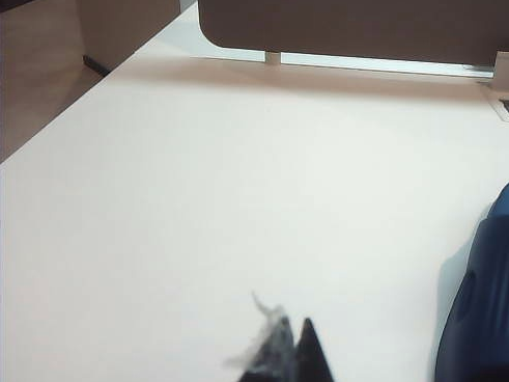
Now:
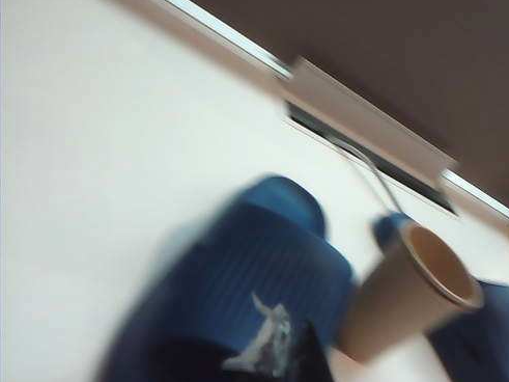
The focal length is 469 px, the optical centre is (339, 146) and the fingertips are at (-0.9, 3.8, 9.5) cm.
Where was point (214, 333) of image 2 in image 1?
out of view
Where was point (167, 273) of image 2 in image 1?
[451, 306]
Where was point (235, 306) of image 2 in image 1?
out of view
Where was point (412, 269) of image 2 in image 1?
out of view
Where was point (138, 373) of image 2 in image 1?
out of view
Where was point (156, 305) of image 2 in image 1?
[452, 339]
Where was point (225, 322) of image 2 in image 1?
out of view
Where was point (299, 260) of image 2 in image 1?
out of view
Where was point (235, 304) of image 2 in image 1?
out of view
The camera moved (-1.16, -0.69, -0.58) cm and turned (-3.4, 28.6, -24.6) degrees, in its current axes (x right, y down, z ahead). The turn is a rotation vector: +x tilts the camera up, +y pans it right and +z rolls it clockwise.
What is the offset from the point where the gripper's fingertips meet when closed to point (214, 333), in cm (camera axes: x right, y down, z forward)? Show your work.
In image 1: out of view, so can't triangulate
Depth by eye: about 23.5 cm
Right of the camera = (x - centre x) * depth / focal length = (214 - 339) * 23.5 / 469 = -6.3 cm
Down from the camera = (y - centre y) * depth / focal length = (333 - 146) * 23.5 / 469 = 9.4 cm
From the fingertips = (right, down, depth) - fingertips = (-6.3, 9.4, 23.5) - (-0.9, 3.8, 9.5) = (-5.4, 5.6, 14.0) cm
Is that point where the fingertips would close? no
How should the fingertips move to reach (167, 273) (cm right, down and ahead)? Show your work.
In image 1: (451, 306)
Lens distortion: small, but the parallax is too slight for a reliable depth
Depth by eye: about 28.7 cm
Right of the camera = (x - centre x) * depth / focal length = (167 - 339) * 28.7 / 469 = -10.5 cm
Down from the camera = (y - centre y) * depth / focal length = (273 - 146) * 28.7 / 469 = 7.8 cm
From the fingertips = (right, down, depth) - fingertips = (-10.5, 7.8, 28.7) - (-0.9, 3.8, 9.5) = (-9.6, 4.0, 19.2) cm
Is that point where the fingertips would close? no
